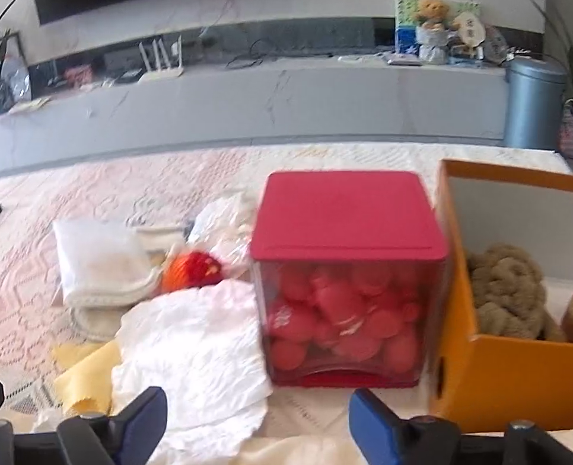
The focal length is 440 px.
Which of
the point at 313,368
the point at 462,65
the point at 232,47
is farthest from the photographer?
the point at 232,47

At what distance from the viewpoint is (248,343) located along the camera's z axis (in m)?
0.271

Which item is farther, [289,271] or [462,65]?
[462,65]

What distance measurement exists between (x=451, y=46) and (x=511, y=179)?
1637mm

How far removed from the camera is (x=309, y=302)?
10.92 inches

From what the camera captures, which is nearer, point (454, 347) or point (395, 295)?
point (454, 347)

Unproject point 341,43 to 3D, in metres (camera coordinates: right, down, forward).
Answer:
(0.253, -0.851, 1.857)

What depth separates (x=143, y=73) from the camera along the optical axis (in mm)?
1870

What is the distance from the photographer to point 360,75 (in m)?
1.681

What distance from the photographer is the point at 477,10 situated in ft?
5.492

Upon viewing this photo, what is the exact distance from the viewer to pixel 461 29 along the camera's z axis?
5.496 ft

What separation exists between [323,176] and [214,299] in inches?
4.72

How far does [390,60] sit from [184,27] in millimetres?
915

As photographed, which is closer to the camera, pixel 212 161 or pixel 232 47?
pixel 212 161

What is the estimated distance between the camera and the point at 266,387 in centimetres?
25.2

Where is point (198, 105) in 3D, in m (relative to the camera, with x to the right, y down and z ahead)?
(-0.360, -0.539, 1.794)

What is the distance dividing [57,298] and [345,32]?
5.850ft

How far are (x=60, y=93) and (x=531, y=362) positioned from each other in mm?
2249

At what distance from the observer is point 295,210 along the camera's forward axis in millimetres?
289

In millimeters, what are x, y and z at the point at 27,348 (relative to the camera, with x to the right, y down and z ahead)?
(-239, 101, 350)

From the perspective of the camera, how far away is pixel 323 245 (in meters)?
0.253

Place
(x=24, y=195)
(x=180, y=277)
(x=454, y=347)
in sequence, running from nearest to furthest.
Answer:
(x=454, y=347)
(x=180, y=277)
(x=24, y=195)

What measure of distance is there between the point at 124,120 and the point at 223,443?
1.856 meters
